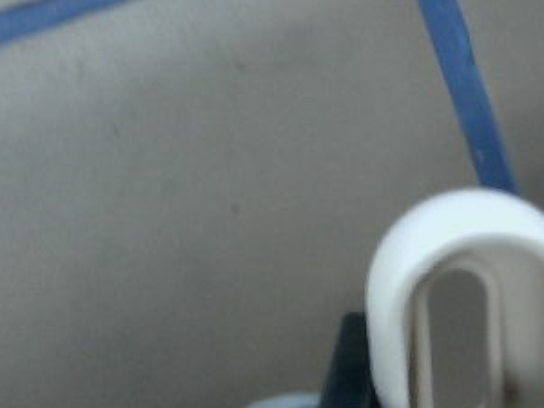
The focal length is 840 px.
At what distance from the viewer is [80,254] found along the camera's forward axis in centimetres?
24.9

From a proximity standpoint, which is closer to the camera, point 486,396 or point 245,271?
point 486,396

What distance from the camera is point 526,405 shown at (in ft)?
0.449

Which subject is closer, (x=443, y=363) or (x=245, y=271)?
(x=443, y=363)

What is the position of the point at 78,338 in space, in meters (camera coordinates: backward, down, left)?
(-0.253, 0.038, 0.055)

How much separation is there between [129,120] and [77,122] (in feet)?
0.048

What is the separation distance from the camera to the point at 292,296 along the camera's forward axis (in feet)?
0.797

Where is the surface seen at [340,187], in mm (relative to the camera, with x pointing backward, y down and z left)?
(-237, -5, -19)

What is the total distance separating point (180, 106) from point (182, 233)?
0.036 meters

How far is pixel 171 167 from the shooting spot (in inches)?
9.52

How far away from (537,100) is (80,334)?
0.146 m

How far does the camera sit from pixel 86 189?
0.807 ft

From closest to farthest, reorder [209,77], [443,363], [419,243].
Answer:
[419,243]
[443,363]
[209,77]

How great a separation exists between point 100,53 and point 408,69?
0.279 ft

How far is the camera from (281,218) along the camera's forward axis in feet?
0.788

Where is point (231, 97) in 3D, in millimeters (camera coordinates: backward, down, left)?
(-237, -30, 11)

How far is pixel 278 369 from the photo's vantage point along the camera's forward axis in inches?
9.72

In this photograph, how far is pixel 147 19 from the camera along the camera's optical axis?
0.777 feet

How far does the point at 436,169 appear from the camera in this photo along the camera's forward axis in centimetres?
23.1

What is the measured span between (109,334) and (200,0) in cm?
9.8

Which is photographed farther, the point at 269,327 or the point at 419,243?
the point at 269,327

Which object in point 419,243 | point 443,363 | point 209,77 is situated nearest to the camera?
point 419,243
